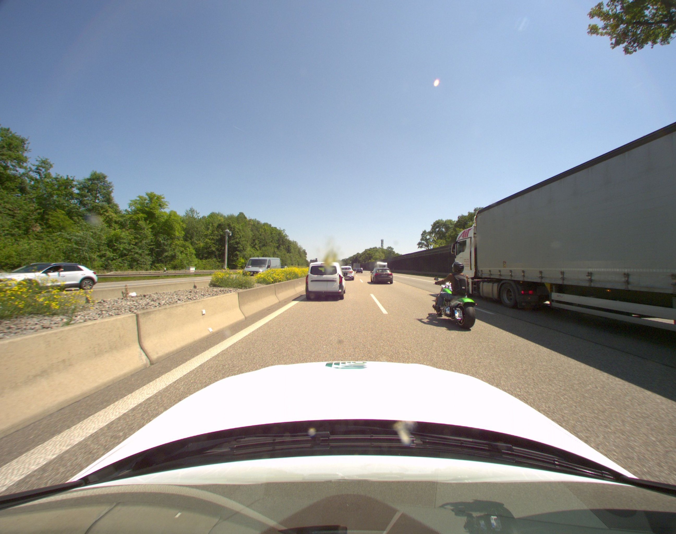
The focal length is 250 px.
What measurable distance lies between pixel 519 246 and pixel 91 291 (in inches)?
448

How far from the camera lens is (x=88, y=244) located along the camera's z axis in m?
27.5

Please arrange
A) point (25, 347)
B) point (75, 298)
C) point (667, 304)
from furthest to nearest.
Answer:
point (667, 304) → point (75, 298) → point (25, 347)

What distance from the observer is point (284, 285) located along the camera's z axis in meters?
12.5

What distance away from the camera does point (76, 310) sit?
4.33 metres

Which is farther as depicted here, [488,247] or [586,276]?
[488,247]

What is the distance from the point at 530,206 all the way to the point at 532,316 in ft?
11.2

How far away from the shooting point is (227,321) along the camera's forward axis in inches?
257

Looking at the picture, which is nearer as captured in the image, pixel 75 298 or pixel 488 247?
pixel 75 298

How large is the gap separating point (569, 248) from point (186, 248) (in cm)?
6347

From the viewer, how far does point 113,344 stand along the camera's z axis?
3527 millimetres

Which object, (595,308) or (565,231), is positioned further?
(565,231)

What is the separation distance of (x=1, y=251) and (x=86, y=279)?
19.3 metres

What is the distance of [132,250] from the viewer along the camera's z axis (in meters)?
37.4

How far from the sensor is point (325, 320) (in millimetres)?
7357

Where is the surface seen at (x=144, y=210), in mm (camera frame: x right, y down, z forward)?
(-34036, -9275, 43468)

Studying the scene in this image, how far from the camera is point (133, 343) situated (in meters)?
3.86

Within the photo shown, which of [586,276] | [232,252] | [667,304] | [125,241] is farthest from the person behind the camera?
[232,252]

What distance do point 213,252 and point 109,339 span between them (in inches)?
2420

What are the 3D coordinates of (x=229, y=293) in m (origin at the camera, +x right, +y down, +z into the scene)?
(-3.81, 0.94, 8.54)

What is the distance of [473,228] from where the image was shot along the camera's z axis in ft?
40.3

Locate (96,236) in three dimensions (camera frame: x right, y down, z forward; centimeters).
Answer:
(-2990, -346, 3071)

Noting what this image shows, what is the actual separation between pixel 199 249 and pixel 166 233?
11.6 m
